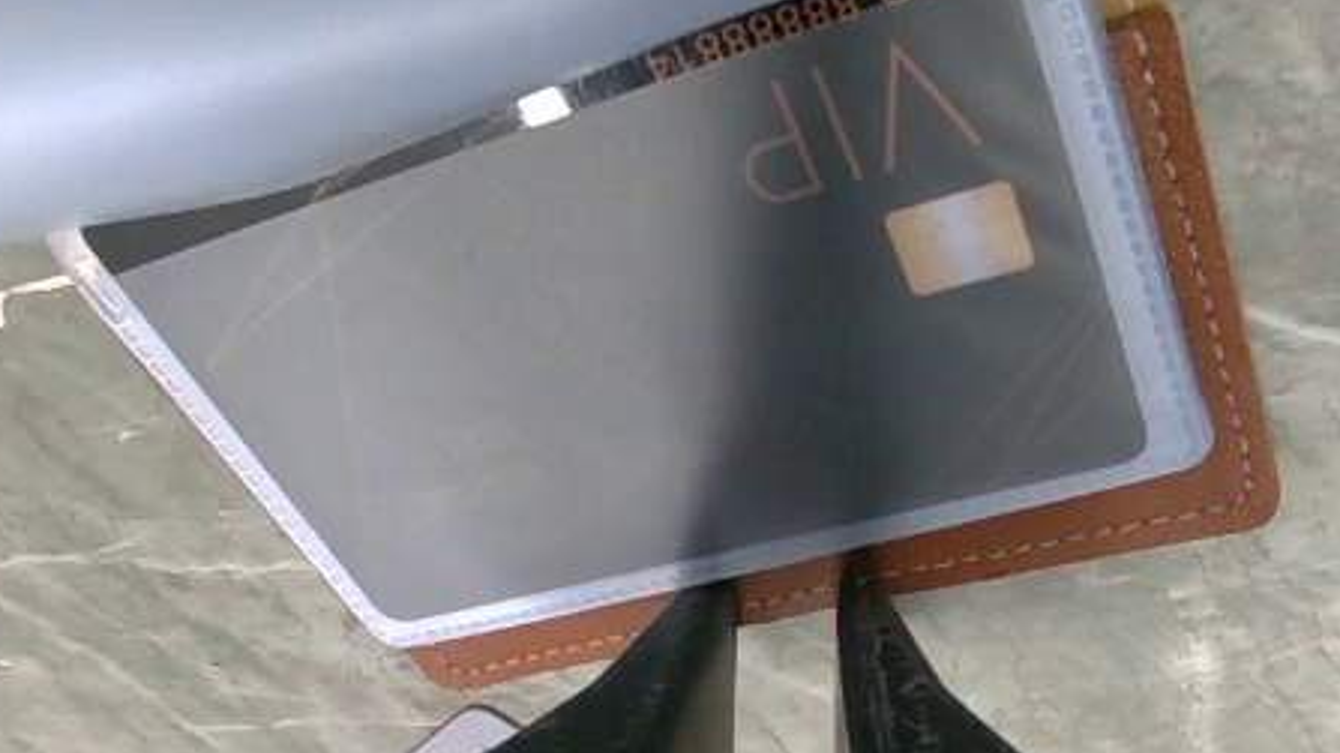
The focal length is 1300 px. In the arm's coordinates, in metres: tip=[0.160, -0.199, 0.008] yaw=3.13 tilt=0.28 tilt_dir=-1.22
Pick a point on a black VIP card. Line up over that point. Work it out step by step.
Black VIP card: pixel (711, 295)
Going straight down, the gripper lands at: (786, 603)
Offset right in the picture ≈ -0.004 m
Offset up in the picture ≈ 0.045 m
Picture right, in the arm's axes = (cos(yaw), sin(yaw)) = (cos(3.13), sin(3.13)) = (-1.000, 0.012)
Picture up, in the arm's axes = (-sin(yaw), cos(yaw)) = (-0.012, -1.000)
Move = offset right × picture right + offset up × picture up = -0.004 × (-1.000, 0.012) + 0.045 × (-0.012, -1.000) = (0.003, -0.045) m
Target = tip + move = (0.160, -0.199) + (0.003, -0.045) = (0.163, -0.244) m
Length of the move = √(0.003² + (-0.045)²) = 0.045 m
Lined up already (within 0.02 m)? 0.045 ≥ 0.02, so no
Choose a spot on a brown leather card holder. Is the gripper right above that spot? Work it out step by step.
Brown leather card holder: pixel (1206, 325)
Going straight down, the gripper lands at: (786, 603)
Offset right in the picture ≈ 0.041 m
Offset up in the picture ≈ 0.040 m
Picture right, in the arm's axes = (cos(yaw), sin(yaw)) = (cos(3.13), sin(3.13)) = (-1.000, 0.012)
Picture up, in the arm's axes = (-sin(yaw), cos(yaw)) = (-0.012, -1.000)
Move = offset right × picture right + offset up × picture up = 0.041 × (-1.000, 0.012) + 0.040 × (-0.012, -1.000) = (-0.041, -0.040) m
Target = tip + move = (0.160, -0.199) + (-0.041, -0.040) = (0.119, -0.239) m
Length of the move = √((-0.041)² + (-0.040)²) = 0.057 m
Lined up (within 0.02 m)? 0.057 ≥ 0.02, so no
